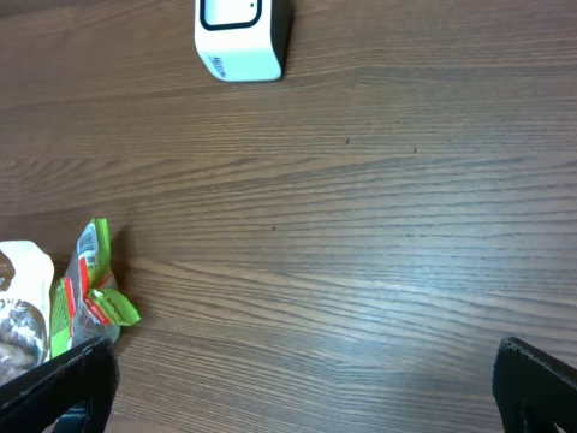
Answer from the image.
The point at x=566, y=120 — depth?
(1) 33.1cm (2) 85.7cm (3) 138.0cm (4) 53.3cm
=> (1) 33.1cm
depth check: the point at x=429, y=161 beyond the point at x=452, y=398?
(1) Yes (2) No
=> (1) Yes
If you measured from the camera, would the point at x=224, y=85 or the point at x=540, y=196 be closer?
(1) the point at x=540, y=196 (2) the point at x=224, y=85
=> (1) the point at x=540, y=196
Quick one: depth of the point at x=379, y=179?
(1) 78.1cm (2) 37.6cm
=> (2) 37.6cm
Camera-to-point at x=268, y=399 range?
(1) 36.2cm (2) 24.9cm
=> (1) 36.2cm
